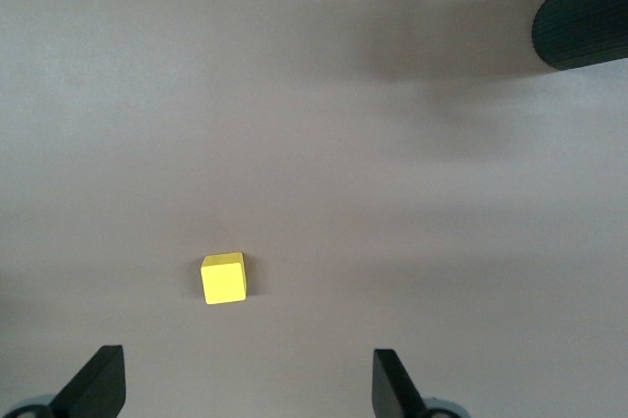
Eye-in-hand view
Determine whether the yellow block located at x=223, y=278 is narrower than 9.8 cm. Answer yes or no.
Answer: Yes
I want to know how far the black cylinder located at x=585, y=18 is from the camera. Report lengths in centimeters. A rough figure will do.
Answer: 42
